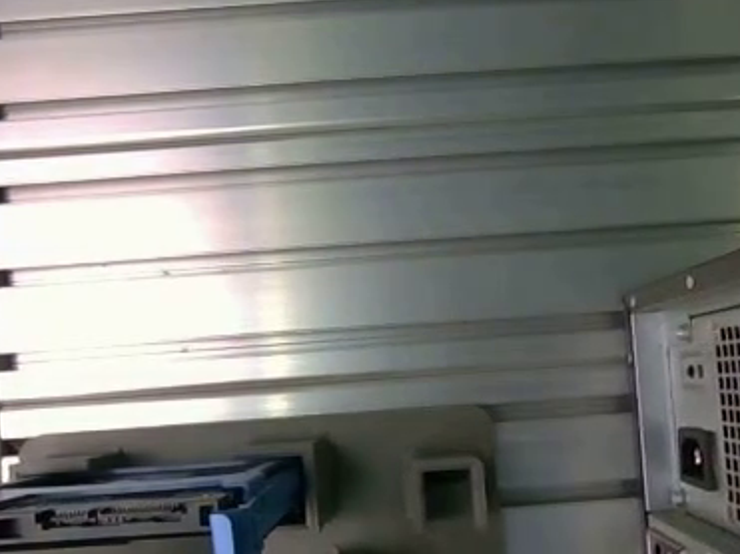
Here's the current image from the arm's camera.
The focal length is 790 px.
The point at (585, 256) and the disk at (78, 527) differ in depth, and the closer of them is the disk at (78, 527).
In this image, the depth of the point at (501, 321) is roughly 0.37 m.
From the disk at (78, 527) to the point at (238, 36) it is 0.26 m.
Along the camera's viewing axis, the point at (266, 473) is 0.27 m out.
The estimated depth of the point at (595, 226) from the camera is 0.37 m.
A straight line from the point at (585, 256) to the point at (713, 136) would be 0.09 m long.
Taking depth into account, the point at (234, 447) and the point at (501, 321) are 0.14 m apart.
